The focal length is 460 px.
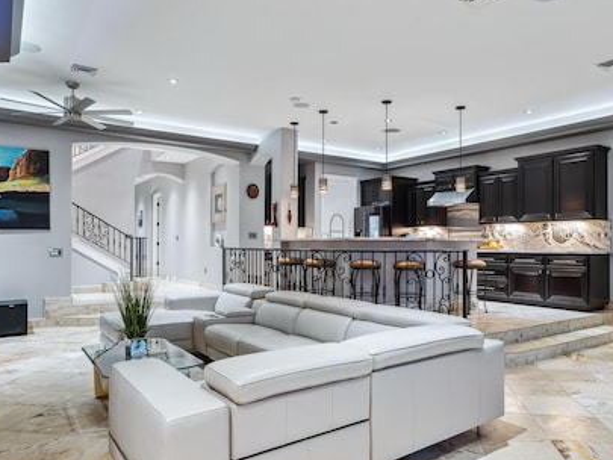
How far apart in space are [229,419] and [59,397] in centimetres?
278

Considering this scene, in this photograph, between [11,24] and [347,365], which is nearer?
[347,365]

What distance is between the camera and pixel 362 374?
2351mm

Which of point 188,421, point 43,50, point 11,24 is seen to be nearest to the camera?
point 188,421

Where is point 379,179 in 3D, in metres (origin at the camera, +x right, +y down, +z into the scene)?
(1.67, -1.15, 10.50)

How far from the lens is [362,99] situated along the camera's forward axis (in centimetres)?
655

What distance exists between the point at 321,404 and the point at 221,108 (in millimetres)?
5738

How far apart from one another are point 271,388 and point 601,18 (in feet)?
14.2

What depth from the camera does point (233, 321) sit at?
5039mm

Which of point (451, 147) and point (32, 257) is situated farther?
point (451, 147)

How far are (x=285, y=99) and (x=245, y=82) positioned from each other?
0.82 m

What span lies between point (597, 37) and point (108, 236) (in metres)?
10.3

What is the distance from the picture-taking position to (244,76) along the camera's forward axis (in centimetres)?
572

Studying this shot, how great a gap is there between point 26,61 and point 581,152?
25.0ft

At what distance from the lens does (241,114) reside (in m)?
7.40

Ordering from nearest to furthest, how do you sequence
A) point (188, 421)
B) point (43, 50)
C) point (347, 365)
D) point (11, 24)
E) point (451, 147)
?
1. point (188, 421)
2. point (347, 365)
3. point (11, 24)
4. point (43, 50)
5. point (451, 147)

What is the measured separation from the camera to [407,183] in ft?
33.9

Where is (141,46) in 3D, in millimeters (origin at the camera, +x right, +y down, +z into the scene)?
(-1697, -1896, 4896)

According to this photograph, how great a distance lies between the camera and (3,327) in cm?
653

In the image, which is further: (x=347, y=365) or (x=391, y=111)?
(x=391, y=111)

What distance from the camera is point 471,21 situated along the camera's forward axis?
419 cm

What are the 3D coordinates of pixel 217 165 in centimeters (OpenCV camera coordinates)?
(-204, -147, 1074)

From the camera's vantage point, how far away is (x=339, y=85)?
19.6 ft
